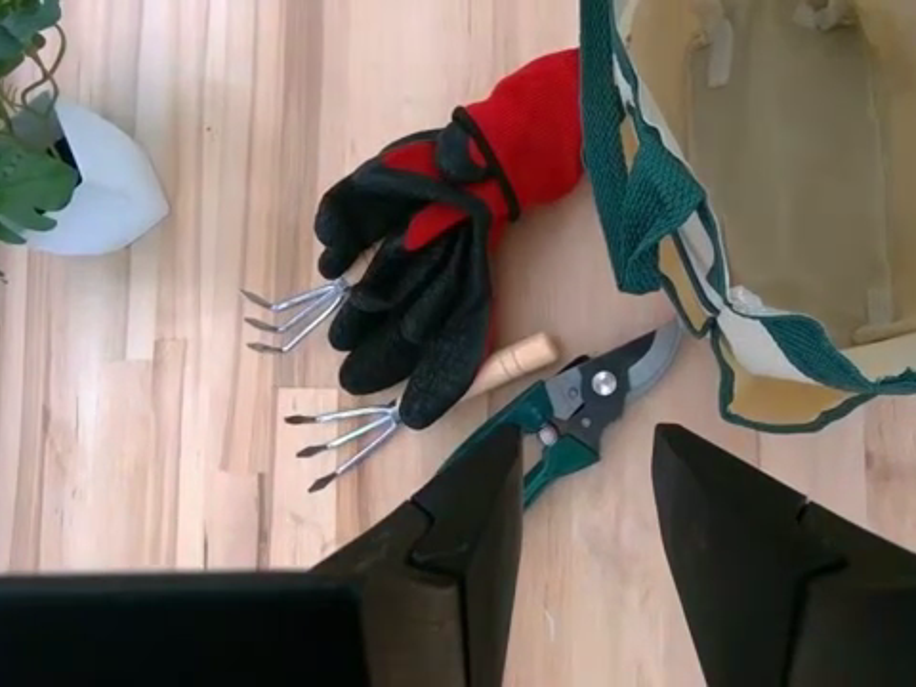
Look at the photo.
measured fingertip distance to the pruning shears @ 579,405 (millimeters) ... 204
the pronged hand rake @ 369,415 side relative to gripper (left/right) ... left
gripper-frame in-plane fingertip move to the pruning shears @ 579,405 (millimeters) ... 11 to the right, 78 down
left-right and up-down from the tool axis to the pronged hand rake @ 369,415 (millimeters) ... 107 to the left, 101 down
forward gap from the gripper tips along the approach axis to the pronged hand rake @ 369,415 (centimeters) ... 22
